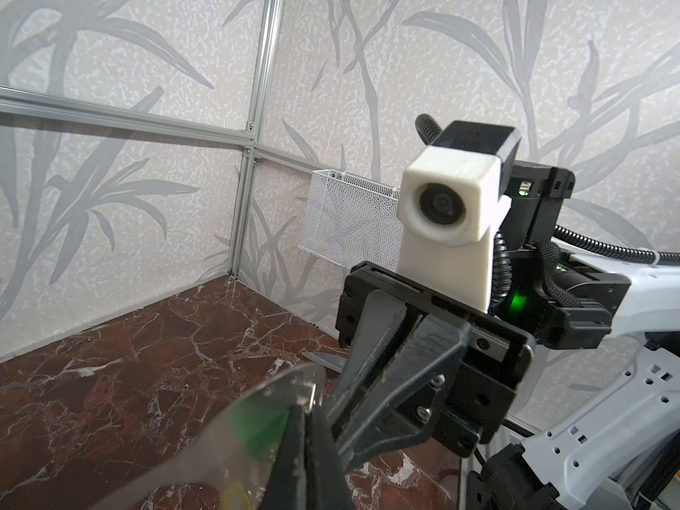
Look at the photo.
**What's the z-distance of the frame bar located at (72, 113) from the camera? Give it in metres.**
0.412m

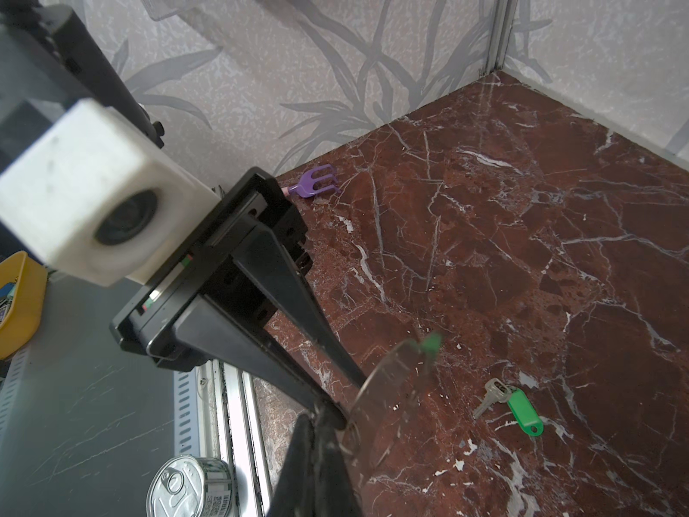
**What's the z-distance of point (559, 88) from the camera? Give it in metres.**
0.656m

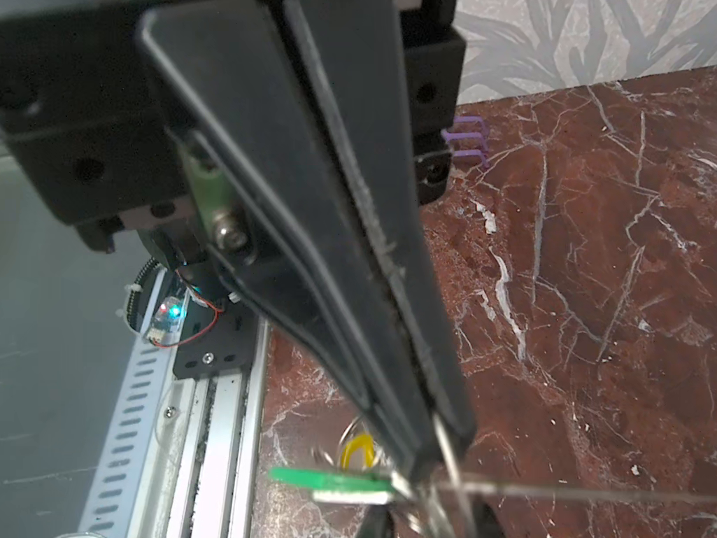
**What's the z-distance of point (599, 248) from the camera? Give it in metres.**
0.455m

